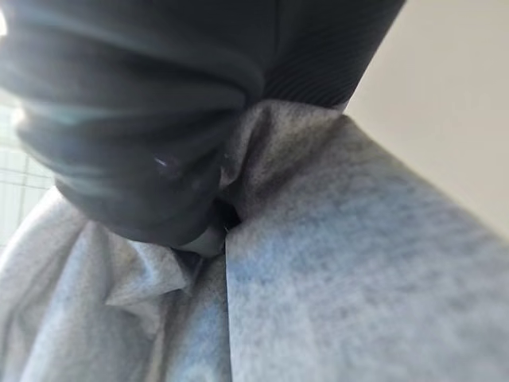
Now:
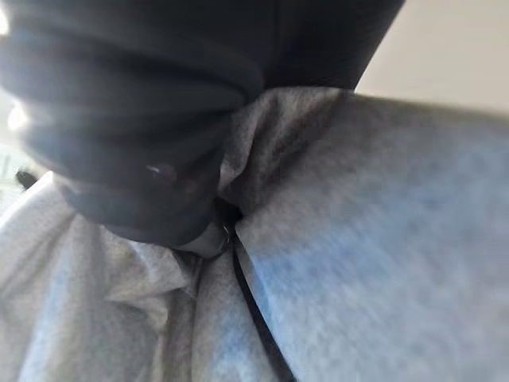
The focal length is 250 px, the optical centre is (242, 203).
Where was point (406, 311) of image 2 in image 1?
out of view
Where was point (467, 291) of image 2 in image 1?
out of view
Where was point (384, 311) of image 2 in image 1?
out of view
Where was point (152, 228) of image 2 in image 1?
on the gripper
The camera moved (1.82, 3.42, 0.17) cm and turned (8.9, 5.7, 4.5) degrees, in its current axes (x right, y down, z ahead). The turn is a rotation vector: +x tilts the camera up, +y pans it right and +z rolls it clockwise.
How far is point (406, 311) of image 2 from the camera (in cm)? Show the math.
In image 1: out of view, so can't triangulate
Estimated depth: about 5.4 cm
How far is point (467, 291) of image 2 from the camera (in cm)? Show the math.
In image 1: out of view, so can't triangulate
Estimated depth: about 5.0 cm
